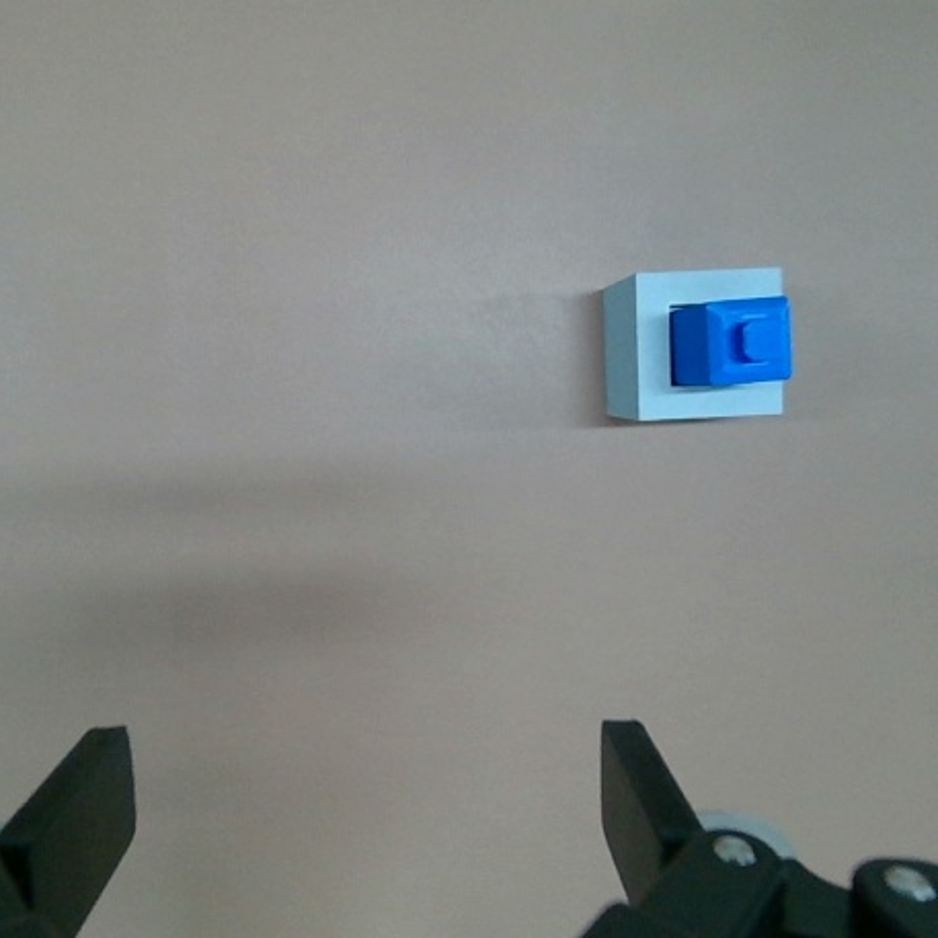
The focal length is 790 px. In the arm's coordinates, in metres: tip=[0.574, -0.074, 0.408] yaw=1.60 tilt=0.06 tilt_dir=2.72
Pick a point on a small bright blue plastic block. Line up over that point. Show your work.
Small bright blue plastic block: at (735, 341)
Where the gripper would land: (399, 478)
Error right in the picture ≈ 0.186 m
Error up in the picture ≈ 0.086 m
Picture right, in the arm's axes = (cos(yaw), sin(yaw)) = (cos(1.60), sin(1.60)) = (-0.029, 1.000)
Picture up, in the arm's axes = (-sin(yaw), cos(yaw)) = (-1.000, -0.029)
Move = error right · picture right + error up · picture up = 0.186 · (-0.029, 1.000) + 0.086 · (-1.000, -0.029) = (-0.091, 0.184) m
Target = tip + move = (0.574, -0.074) + (-0.091, 0.184) = (0.483, 0.110) m
Distance to move = √((-0.091)² + 0.184²) = 0.205 m
Lined up before the move (within 0.02 m)? 0.205 ≥ 0.02, so no
